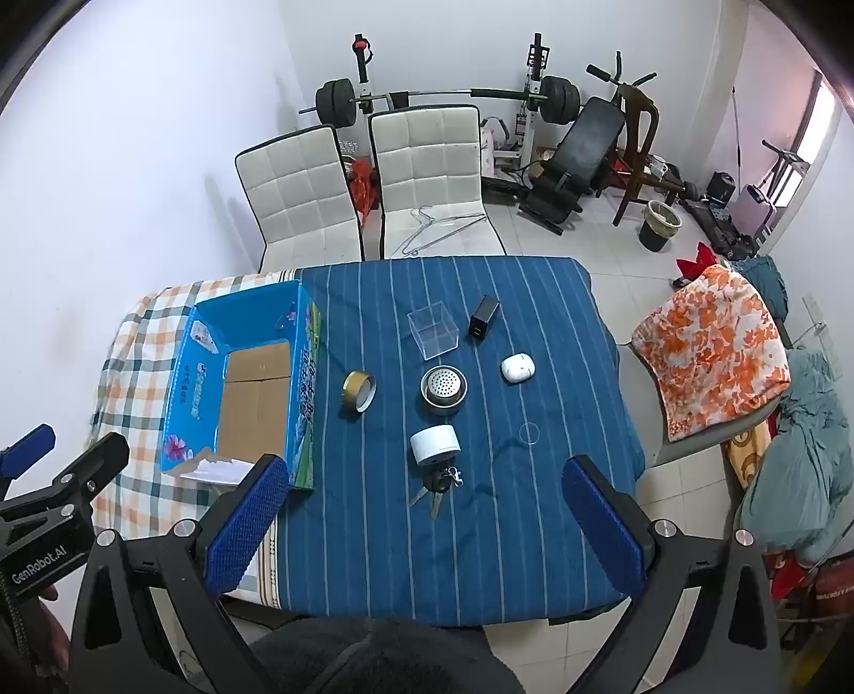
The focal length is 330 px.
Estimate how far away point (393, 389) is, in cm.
53.9
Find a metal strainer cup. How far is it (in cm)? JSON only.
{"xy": [445, 388], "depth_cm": 48.5}
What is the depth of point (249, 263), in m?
1.296
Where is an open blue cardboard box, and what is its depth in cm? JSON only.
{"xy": [188, 395], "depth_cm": 47.6}
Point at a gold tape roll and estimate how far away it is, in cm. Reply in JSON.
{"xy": [358, 391], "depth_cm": 48.3}
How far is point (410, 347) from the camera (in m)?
0.571
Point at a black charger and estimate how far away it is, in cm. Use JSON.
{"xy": [484, 317], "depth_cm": 53.5}
